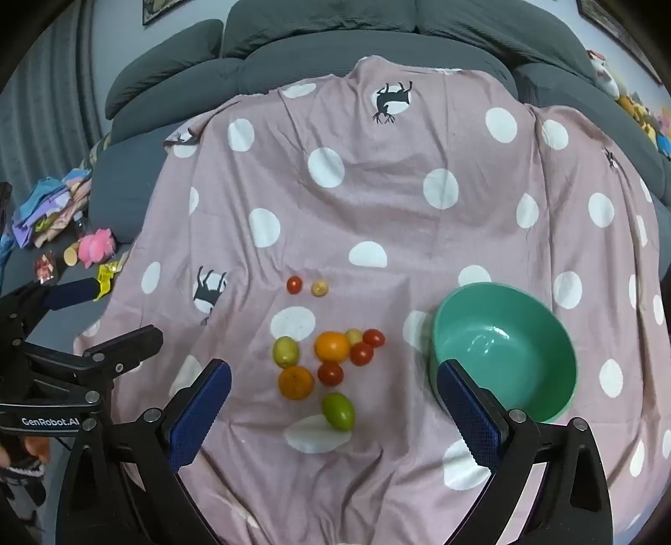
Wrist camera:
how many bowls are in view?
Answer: There is one bowl.
Judging from the image, how far is the surface at 283,171 from the surface at 417,471 in centimeters?
Answer: Somewhere around 49 cm.
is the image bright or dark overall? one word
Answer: Bright
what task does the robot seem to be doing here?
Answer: It looks set up to pick up the small fruits and tomatoes, probably to put them in the green bowl.
how far is it the pink dotted blanket at 377,218 to the surface at 204,279
Give it in centimeters.
Answer: approx 32 cm
